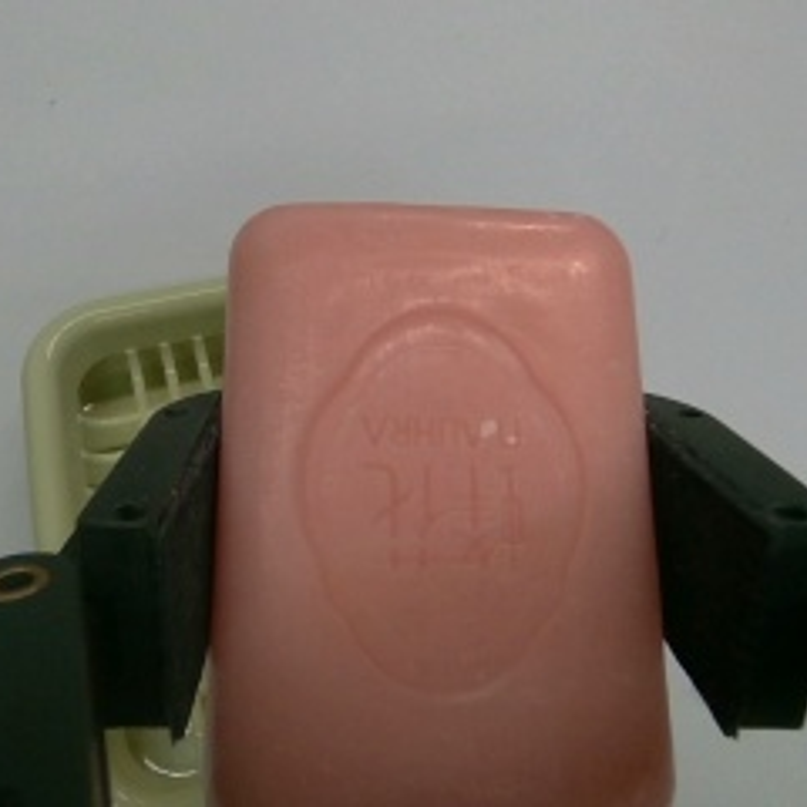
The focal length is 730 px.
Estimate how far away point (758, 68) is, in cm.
28.0
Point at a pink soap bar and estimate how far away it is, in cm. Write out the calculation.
Location: (438, 637)
Edges: (220, 506), (647, 506)
Span in the image = 647 - 220 = 427 px
Actual span: about 4.6 cm
Distance = focal length * actual span / span in the image = 730 * 4.6 / 427 = 7.9 cm
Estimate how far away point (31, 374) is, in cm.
17.4
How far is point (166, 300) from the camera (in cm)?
18.4
